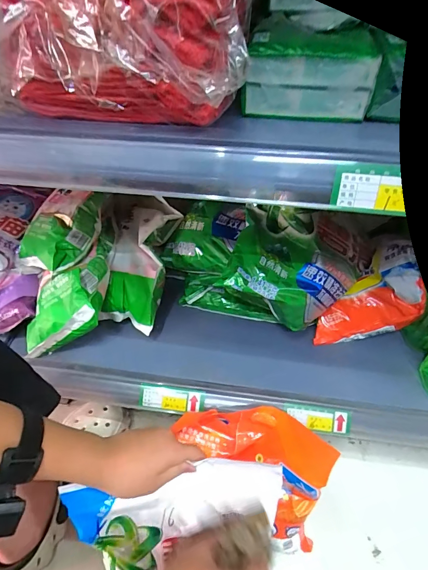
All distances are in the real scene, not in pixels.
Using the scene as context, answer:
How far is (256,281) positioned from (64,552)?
20.15 inches

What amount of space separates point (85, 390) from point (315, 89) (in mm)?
491

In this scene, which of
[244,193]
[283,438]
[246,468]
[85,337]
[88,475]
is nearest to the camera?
[244,193]

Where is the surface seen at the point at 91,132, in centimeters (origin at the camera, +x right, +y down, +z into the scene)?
(-10.8, -13.5, 29.7)

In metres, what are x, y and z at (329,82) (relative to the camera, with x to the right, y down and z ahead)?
(0.096, -0.169, 0.280)

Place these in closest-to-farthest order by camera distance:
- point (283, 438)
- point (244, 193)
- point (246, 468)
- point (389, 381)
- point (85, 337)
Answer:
point (244, 193)
point (246, 468)
point (283, 438)
point (389, 381)
point (85, 337)

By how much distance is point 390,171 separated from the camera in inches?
10.41

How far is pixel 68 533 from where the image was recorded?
1.722 feet

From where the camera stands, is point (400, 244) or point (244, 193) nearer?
point (244, 193)

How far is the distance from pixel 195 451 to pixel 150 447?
0.191ft

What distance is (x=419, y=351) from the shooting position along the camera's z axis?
53.8 cm

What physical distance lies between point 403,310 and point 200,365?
31.7cm

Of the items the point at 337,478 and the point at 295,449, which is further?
the point at 337,478

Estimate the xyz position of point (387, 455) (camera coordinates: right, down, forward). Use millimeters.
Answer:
(306, 301, 595)

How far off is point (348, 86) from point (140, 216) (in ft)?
1.26

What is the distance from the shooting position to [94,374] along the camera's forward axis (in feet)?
1.71

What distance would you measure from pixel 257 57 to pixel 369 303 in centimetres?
37.8

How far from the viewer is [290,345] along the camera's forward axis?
1.813 feet

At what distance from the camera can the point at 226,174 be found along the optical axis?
0.29 m

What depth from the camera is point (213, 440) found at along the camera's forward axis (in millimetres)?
482

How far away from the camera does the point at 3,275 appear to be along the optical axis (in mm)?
564

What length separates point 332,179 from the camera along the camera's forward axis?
274mm
